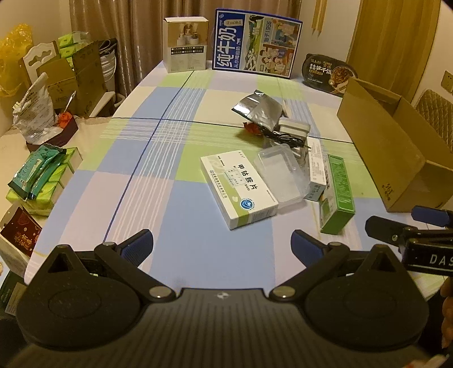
narrower than 1 inch, the white pill box? Return a boolean.
False

What's the camera depth reading for the white pill box?
11.3 inches

